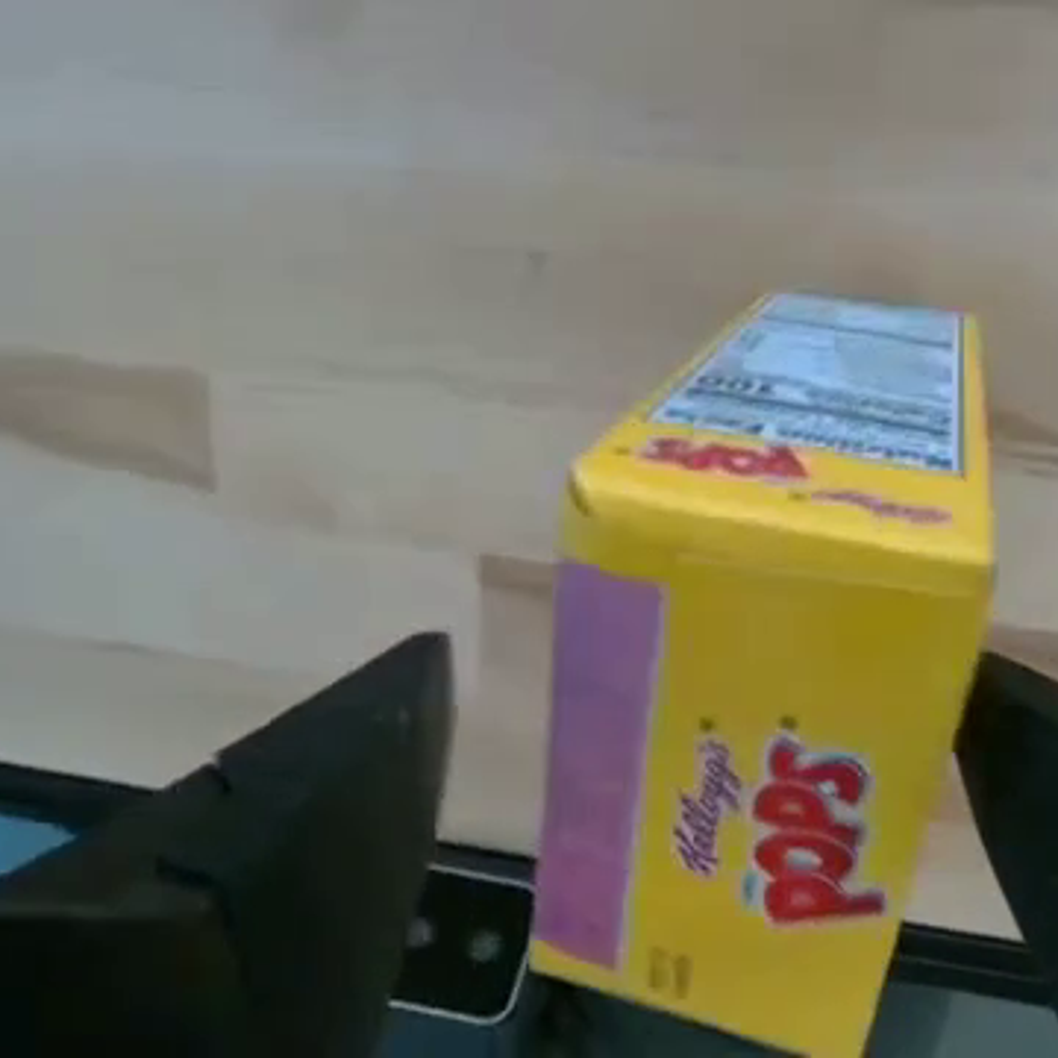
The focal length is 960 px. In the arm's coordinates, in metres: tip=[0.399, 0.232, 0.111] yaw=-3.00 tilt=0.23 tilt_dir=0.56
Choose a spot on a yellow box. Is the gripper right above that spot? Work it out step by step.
Yellow box: at (771, 589)
Spot straight below the gripper: (708, 693)
Offset right in the picture ≈ 0.007 m
Offset up in the picture ≈ 0.018 m
Picture right, in the arm's axes = (cos(yaw), sin(yaw)) = (cos(-3.00), sin(-3.00)) = (-0.990, -0.141)
Picture up, in the arm's axes = (-sin(yaw), cos(yaw)) = (0.141, -0.990)
Move = offset right * picture right + offset up * picture up = 0.007 * (-0.990, -0.141) + 0.018 * (0.141, -0.990) = (-0.004, -0.019) m
Target = tip + move = (0.399, 0.232) + (-0.004, -0.019) = (0.395, 0.213) m
Length of the move = sqrt((-0.004)^2 + (-0.019)^2) = 0.019 m
Lined up (within 0.02 m)? 0.019 < 0.02, so yes
